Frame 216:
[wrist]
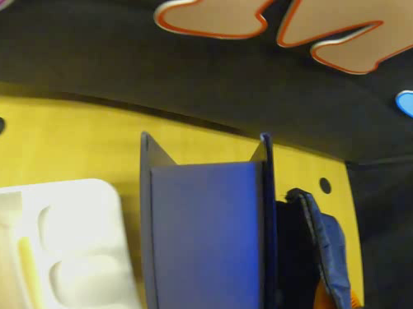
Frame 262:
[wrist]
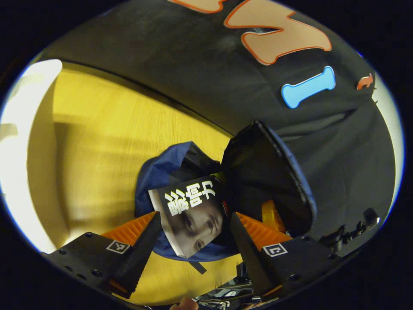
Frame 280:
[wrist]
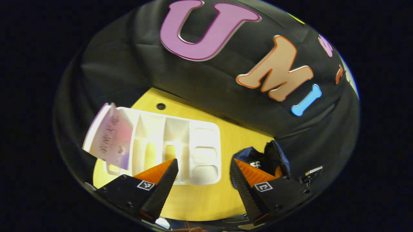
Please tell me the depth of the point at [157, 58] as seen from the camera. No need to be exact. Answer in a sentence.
The camera is 333 mm from the point at [157, 58].
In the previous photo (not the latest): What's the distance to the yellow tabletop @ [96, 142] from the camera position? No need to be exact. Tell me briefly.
239 mm or so.
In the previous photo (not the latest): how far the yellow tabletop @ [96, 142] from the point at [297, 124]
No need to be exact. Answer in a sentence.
I get 788 mm.
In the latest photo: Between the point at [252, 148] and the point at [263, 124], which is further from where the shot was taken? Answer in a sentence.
The point at [263, 124] is further away.
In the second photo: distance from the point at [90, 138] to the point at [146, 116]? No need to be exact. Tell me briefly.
Just about 189 mm.
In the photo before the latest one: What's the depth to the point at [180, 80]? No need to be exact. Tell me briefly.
Roughly 332 mm.
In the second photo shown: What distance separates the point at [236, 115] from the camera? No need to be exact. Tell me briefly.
514 mm, roughly.
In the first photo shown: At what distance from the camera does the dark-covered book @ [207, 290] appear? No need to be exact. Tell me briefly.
65 mm or so.
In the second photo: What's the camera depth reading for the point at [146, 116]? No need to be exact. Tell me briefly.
Maybe 374 mm.
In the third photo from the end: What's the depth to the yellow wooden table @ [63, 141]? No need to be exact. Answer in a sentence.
It's roughly 471 mm from the lens.
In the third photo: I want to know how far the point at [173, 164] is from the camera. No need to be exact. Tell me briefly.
About 122 mm from the camera.
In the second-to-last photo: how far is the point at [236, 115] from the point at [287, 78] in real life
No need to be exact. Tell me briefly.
~261 mm
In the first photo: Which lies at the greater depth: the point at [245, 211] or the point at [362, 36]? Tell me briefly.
Probably the point at [362, 36].
